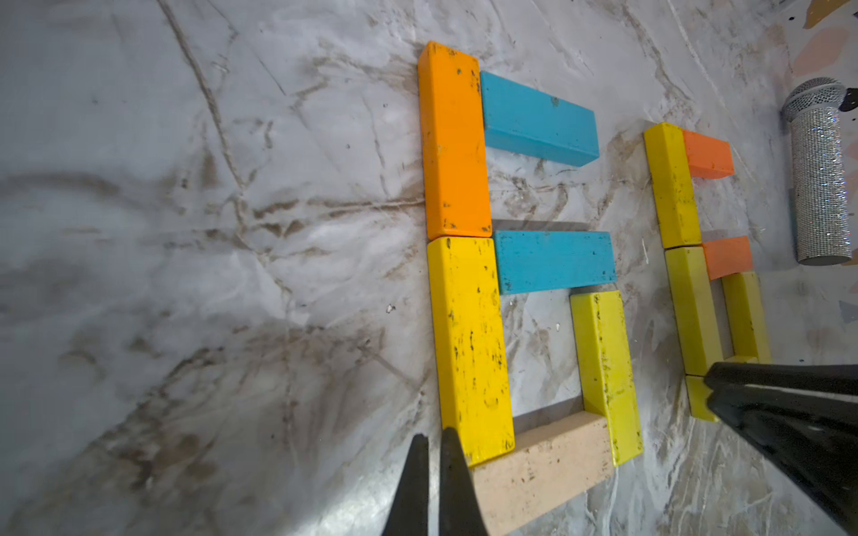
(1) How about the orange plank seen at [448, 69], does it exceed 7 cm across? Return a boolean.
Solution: False
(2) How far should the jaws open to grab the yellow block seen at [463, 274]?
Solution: Roughly 3.1 cm.
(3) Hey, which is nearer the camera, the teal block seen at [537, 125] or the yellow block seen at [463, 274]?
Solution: The yellow block.
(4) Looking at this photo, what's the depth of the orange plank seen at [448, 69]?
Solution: Roughly 14.3 cm.
